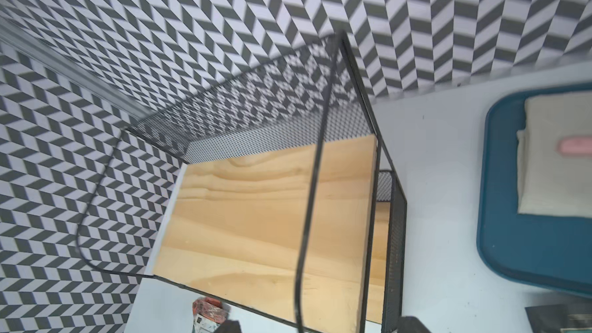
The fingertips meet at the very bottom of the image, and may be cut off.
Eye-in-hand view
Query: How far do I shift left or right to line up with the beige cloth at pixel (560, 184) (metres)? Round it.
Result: Right by 0.29 metres
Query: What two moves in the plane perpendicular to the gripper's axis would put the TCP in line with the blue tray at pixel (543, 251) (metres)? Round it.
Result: Right by 0.26 metres, down by 0.07 metres
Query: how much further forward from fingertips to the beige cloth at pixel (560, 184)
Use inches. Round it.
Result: 7 inches
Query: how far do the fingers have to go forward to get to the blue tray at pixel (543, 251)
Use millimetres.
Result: 132 millimetres
